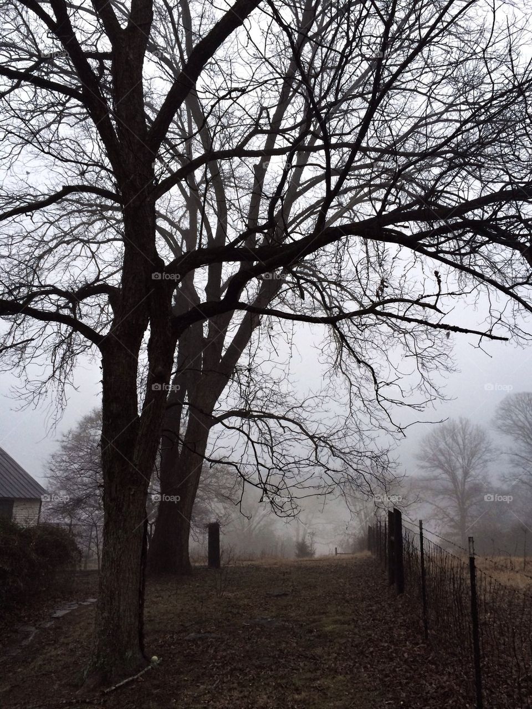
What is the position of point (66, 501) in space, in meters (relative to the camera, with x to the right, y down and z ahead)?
(-6.99, 5.18, 18.47)

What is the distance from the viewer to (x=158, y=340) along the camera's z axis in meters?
5.75

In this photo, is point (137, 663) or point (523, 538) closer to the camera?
point (137, 663)

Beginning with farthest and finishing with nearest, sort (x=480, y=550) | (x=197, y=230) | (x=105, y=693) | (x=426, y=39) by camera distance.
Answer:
1. (x=480, y=550)
2. (x=197, y=230)
3. (x=105, y=693)
4. (x=426, y=39)

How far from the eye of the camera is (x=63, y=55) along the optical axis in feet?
20.8

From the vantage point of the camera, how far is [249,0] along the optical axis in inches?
222

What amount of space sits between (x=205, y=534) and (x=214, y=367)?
22512 mm

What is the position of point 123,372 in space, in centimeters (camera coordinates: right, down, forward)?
(-159, 20, 588)

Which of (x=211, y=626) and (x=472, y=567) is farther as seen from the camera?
(x=211, y=626)

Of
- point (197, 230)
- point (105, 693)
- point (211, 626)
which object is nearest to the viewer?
point (105, 693)

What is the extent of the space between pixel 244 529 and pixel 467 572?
39.1 metres

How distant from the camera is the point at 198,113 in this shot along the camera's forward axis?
12633 mm

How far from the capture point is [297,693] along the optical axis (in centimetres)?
495

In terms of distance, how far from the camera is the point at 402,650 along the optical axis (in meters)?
5.96

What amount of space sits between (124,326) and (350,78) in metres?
3.48

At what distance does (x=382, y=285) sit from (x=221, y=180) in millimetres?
5037

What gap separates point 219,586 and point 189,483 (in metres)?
2.53

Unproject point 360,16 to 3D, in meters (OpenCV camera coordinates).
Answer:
(0.72, -2.59, 4.03)

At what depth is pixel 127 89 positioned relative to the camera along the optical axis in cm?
630

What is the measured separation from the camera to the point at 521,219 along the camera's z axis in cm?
462

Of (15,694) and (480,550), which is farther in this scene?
(480,550)

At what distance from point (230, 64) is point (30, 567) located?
30.3 ft

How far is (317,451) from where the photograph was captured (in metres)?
9.07
